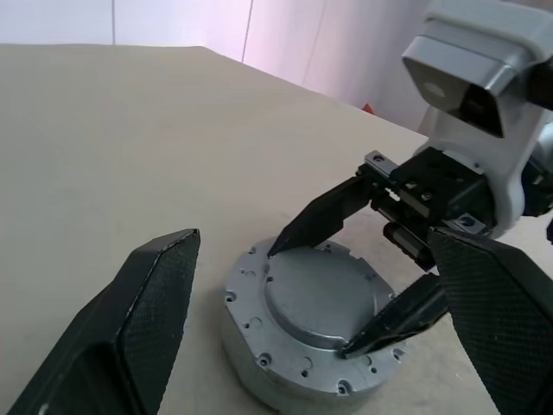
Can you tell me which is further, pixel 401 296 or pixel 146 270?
pixel 401 296

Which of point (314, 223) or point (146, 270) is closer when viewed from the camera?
point (146, 270)

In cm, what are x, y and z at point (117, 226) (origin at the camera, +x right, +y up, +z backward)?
(-11.7, -1.2, -24.1)

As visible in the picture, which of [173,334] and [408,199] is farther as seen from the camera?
[408,199]

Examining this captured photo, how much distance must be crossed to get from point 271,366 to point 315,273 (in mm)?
54

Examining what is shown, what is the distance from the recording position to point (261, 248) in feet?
0.65

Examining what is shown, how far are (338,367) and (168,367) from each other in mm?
92

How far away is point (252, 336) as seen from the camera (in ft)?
0.49

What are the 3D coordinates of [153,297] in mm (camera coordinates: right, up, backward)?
(-26, -18, -69)

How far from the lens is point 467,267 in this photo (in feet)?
0.27

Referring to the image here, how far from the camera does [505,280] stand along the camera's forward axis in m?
0.07

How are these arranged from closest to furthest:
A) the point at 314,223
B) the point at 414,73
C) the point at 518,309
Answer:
1. the point at 518,309
2. the point at 414,73
3. the point at 314,223

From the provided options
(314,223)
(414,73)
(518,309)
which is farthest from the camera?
(314,223)

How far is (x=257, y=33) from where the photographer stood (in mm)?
924

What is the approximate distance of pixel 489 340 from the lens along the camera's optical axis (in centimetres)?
7.4

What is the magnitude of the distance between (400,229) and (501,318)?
12.4cm

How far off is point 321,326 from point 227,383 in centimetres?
5.7

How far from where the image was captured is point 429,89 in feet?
0.45

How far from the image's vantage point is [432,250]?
10.4 centimetres

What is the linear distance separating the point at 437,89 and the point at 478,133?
0.04m

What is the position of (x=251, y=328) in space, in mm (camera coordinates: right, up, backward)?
(-13, -54, -154)

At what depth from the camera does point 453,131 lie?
0.542 ft

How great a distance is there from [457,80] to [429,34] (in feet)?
0.07
